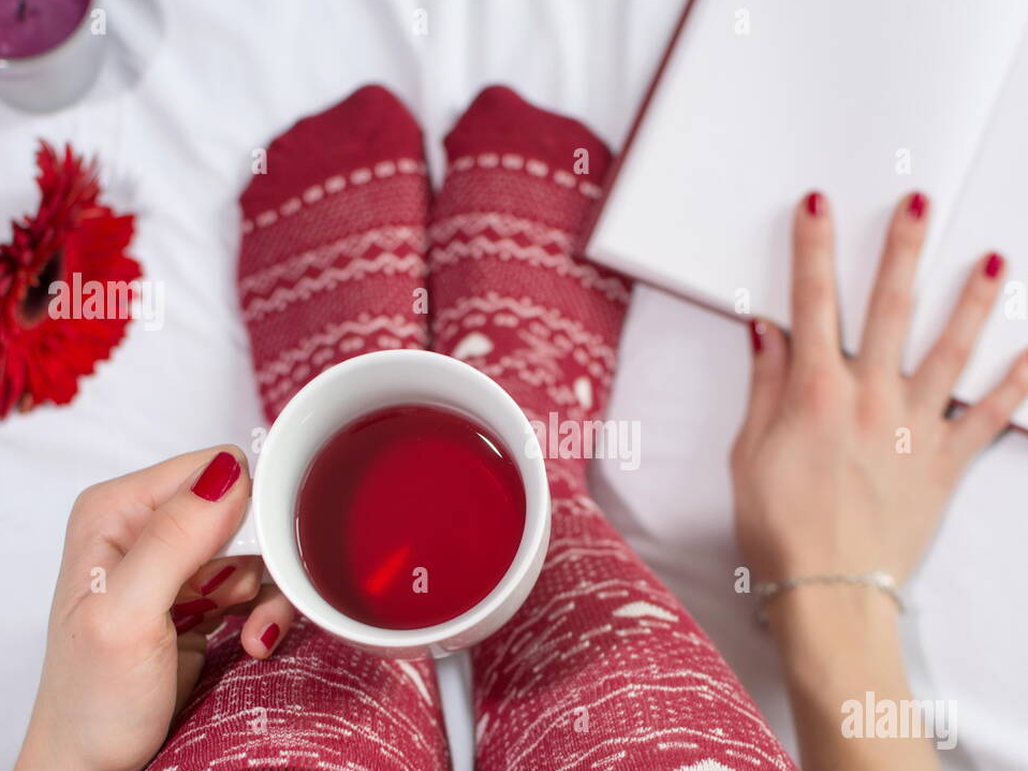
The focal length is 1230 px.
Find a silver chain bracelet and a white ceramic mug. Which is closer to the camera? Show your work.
Silver chain bracelet: at (827, 579), depth ≈ 56.8 cm
White ceramic mug: at (335, 416), depth ≈ 39.7 cm
Compare the depths: 39.7 < 56.8
Closer: white ceramic mug
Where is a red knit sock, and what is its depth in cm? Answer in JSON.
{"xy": [597, 619], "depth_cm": 48.8}
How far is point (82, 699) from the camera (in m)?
0.411
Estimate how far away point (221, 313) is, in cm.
59.4
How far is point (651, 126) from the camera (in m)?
0.555
